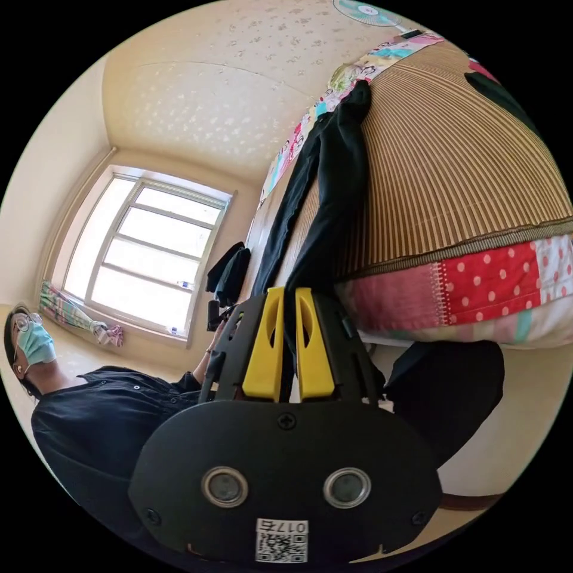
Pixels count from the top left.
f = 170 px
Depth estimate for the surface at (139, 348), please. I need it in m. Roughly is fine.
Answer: 1.3 metres
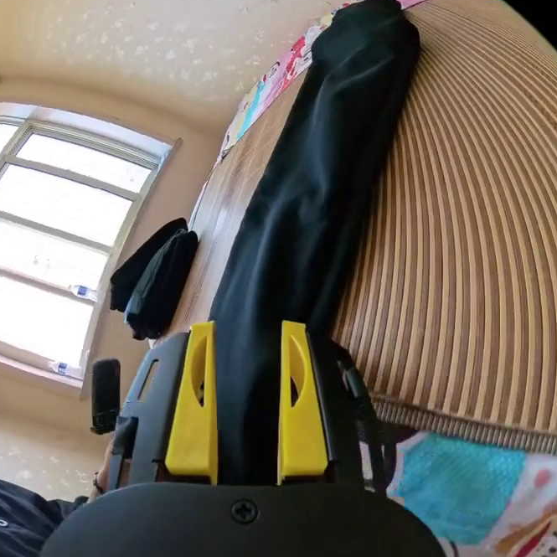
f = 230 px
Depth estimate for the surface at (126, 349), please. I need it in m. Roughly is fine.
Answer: 1.2 metres
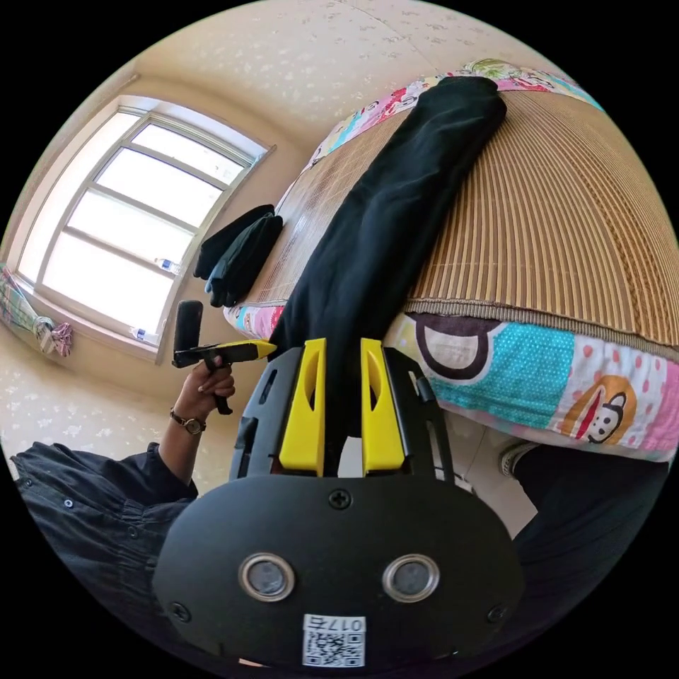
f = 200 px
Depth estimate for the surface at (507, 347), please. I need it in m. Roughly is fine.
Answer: 0.1 metres
